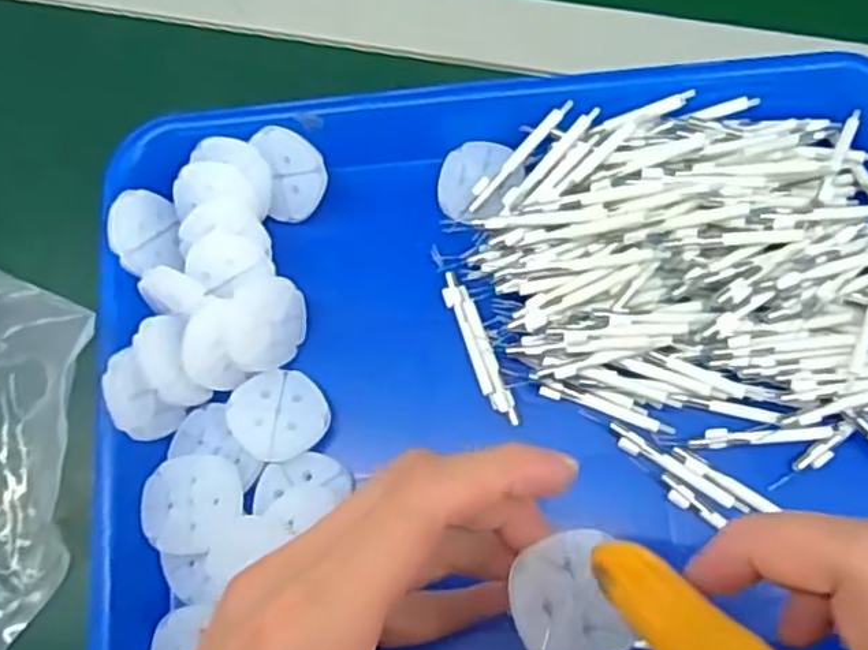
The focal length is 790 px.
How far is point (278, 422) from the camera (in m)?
0.298
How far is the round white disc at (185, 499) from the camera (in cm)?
29.3
